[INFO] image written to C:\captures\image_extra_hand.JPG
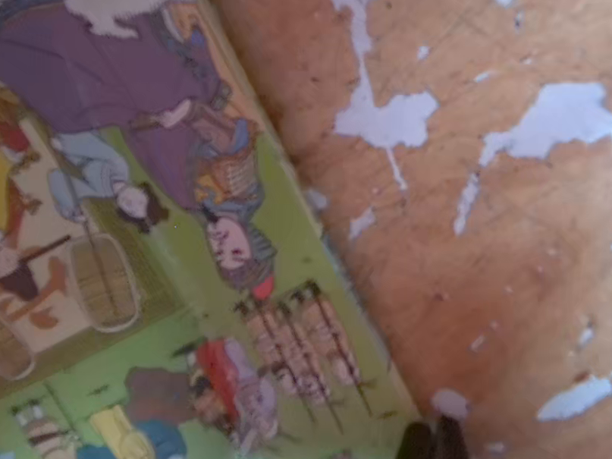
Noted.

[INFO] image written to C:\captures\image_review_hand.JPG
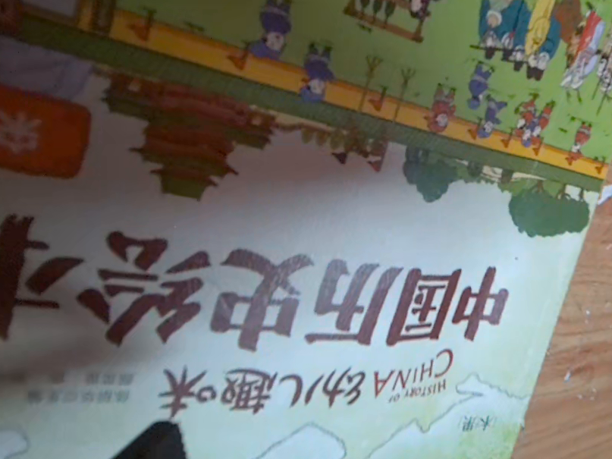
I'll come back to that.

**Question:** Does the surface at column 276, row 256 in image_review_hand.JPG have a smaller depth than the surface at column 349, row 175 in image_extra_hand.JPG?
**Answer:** no

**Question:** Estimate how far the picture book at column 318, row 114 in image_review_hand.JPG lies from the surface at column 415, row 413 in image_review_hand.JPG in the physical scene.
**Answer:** 10.2cm

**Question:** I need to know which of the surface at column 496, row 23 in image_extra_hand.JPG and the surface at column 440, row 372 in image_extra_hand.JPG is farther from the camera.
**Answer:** the surface at column 440, row 372 in image_extra_hand.JPG

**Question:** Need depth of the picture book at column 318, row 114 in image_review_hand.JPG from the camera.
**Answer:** 12.4cm

